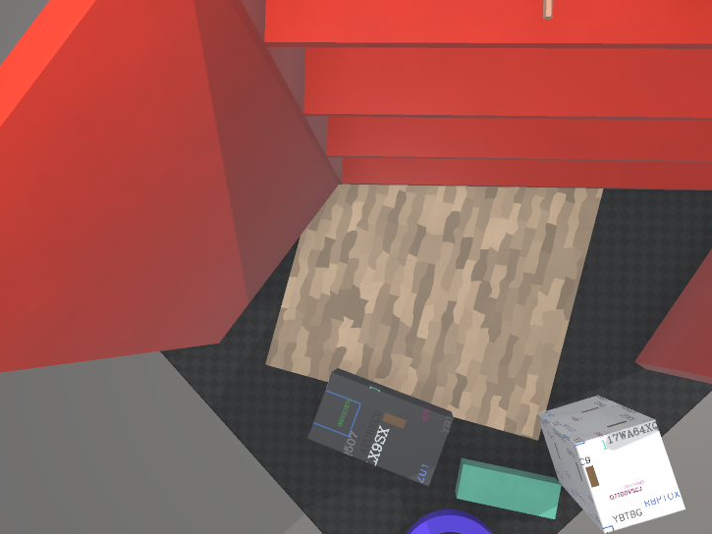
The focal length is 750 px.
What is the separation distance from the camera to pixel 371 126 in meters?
0.707

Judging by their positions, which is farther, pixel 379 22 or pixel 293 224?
pixel 293 224

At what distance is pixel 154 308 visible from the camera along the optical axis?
568mm

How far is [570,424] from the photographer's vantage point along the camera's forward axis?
0.714m

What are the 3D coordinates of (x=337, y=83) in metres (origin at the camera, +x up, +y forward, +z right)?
(0.136, 0.563, -0.014)

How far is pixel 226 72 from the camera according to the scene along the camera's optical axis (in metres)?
0.407

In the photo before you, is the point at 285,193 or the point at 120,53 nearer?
the point at 120,53

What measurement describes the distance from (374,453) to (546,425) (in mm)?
180

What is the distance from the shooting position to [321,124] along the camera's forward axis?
0.668m

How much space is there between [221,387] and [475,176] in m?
0.373

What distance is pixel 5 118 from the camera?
0.895 ft

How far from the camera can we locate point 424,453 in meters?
0.775

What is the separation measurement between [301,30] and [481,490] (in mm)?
550

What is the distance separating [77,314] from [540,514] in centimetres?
54.6

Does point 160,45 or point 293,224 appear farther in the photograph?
point 293,224

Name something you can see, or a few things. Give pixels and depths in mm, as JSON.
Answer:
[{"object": "block", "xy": [508, 488], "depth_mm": 792}, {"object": "box", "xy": [611, 462], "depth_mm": 626}]

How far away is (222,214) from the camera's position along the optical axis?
56.1 centimetres

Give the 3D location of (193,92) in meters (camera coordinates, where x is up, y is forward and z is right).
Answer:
(0.089, 0.389, -0.083)
